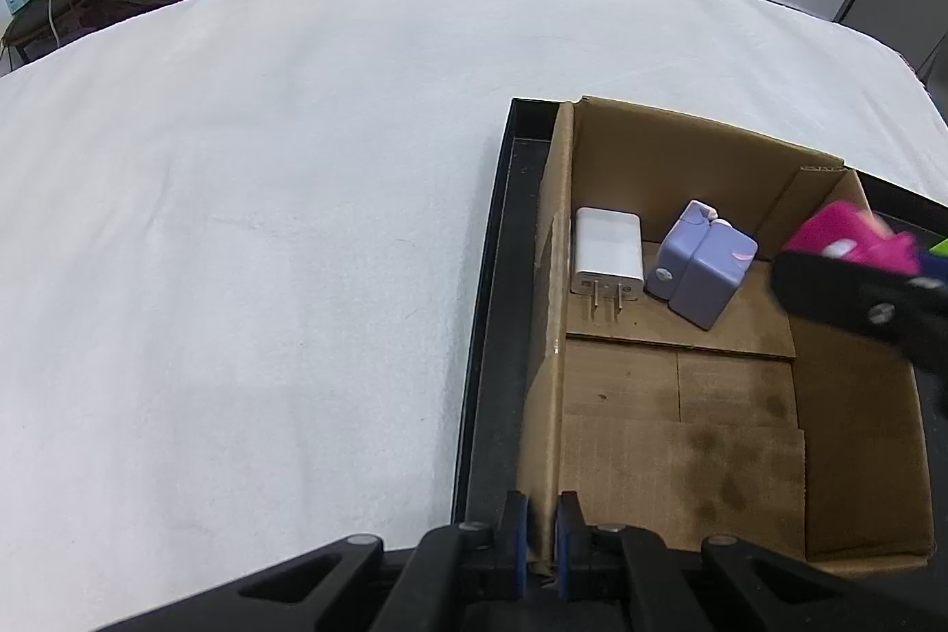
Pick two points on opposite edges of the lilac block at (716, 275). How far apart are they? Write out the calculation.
Physical size ~ 2.8 cm
Edge pixels: (689, 260), (737, 288)
Size in the image = sqrt((737 - 689)**2 + (288 - 260)**2) = 56 px
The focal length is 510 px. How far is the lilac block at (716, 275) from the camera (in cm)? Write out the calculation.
Depth = focal length * physical size / size in the image = 510 * 2.8 / 56 = 25.5 cm
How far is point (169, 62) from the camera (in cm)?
37.0
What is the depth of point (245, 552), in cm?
23.3
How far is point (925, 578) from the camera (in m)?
0.243
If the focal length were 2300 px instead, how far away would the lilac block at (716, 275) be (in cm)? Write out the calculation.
Depth = focal length * physical size / size in the image = 2300 * 2.8 / 56 = 115.0 cm
